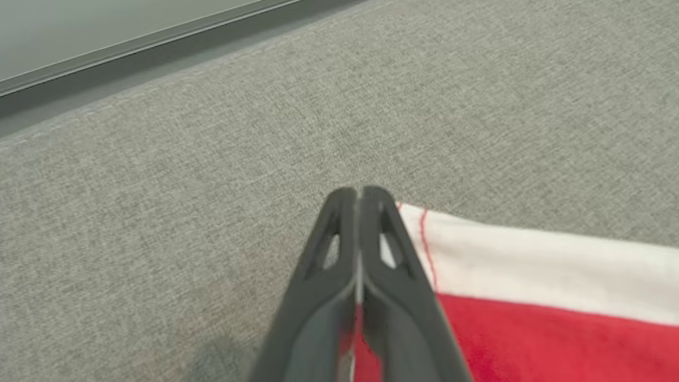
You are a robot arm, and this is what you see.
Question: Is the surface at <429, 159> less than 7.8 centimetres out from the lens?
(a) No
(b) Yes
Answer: a

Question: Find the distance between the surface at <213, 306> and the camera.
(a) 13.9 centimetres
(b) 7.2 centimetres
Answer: a

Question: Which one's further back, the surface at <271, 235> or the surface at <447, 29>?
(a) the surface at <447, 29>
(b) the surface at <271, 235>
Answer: a

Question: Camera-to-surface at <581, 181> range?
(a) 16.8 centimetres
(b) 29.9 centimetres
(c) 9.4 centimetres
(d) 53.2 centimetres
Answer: a

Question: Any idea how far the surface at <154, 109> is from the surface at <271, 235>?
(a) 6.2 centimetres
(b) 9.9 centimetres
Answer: a

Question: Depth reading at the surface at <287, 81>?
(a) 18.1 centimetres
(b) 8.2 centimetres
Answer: a

